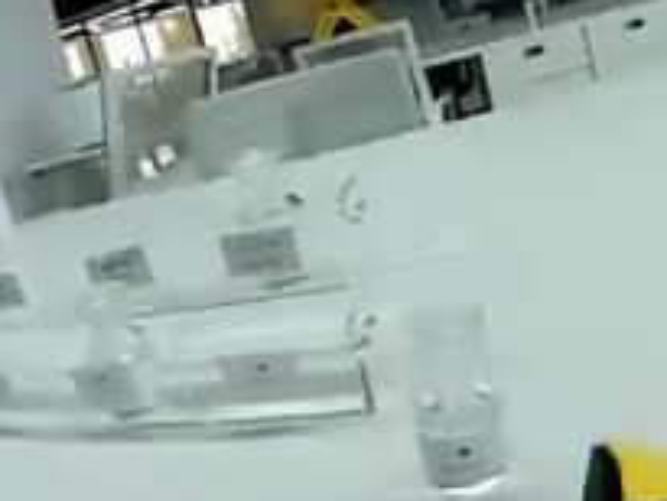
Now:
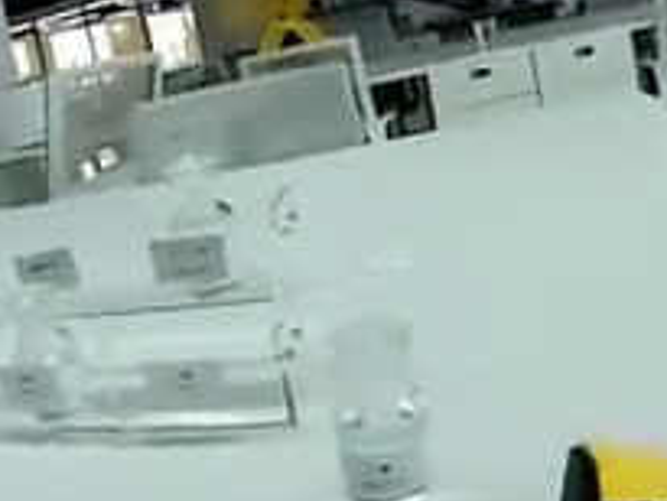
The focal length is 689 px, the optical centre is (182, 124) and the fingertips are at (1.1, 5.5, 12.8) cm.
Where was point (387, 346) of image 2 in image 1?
[463, 330]
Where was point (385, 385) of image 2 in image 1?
[462, 369]
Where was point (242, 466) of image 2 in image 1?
[320, 455]
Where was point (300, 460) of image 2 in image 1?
[379, 446]
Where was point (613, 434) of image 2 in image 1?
[649, 427]
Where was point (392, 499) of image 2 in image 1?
[471, 481]
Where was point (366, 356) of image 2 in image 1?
[442, 340]
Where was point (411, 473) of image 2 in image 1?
[489, 455]
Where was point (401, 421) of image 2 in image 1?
[479, 403]
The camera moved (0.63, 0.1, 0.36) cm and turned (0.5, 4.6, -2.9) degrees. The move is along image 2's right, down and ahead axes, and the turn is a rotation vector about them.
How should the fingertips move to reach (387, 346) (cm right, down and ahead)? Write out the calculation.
Match in image 1: (463, 330)
Lens distortion: too large to triangulate
Depth by eye ≈ 27.4 cm
Right of the camera ≈ 8.7 cm
Down from the camera ≈ 9.5 cm
Offset = (right, down, depth) - fingertips = (8.7, 9.5, 27.4) - (1.1, 5.5, 12.8) = (7.6, 4.0, 14.6) cm
Would the fingertips close on that exact spot? no
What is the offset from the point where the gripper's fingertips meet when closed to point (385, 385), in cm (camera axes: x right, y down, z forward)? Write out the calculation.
Match in image 1: (462, 369)
Lens distortion: too large to triangulate
Depth by eye ≈ 27.3 cm
Right of the camera ≈ 8.8 cm
Down from the camera ≈ 11.3 cm
Offset = (right, down, depth) - fingertips = (8.8, 11.3, 27.3) - (1.1, 5.5, 12.8) = (7.7, 5.8, 14.5) cm
Would the fingertips close on that exact spot? no
